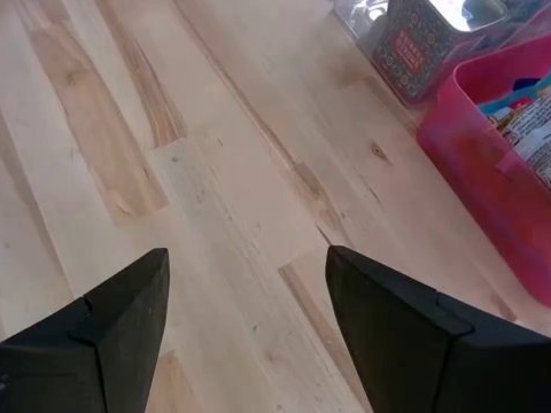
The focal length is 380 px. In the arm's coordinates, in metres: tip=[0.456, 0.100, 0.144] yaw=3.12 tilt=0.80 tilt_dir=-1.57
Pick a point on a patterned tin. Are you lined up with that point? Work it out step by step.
Patterned tin: pixel (418, 40)
Spot straight below the gripper: (242, 331)
Error right in the image ~ 0.139 m
Error up in the image ~ 0.212 m
Image right, in the arm's axes = (cos(yaw), sin(yaw)) = (cos(3.12), sin(3.12)) = (-1.000, 0.022)
Image up, in the arm's axes = (-sin(yaw), cos(yaw)) = (-0.022, -1.000)
Move = error right * image right + error up * image up = 0.139 * (-1.000, 0.022) + 0.212 * (-0.022, -1.000) = (-0.144, -0.209) m
New position = tip + move = (0.456, 0.100) + (-0.144, -0.209) = (0.312, -0.109) m
Length of the move = sqrt((-0.144)**2 + (-0.209)**2) = 0.254 m
Lined up (within 0.02 m)? 0.254 >= 0.02, so no
